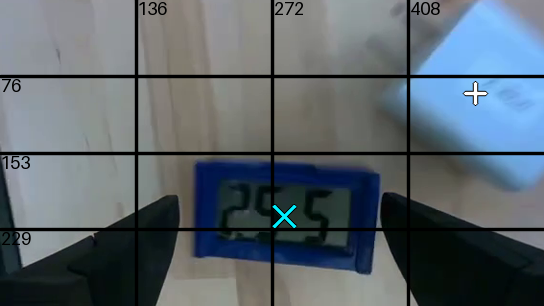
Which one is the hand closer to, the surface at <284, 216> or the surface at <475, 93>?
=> the surface at <284, 216>
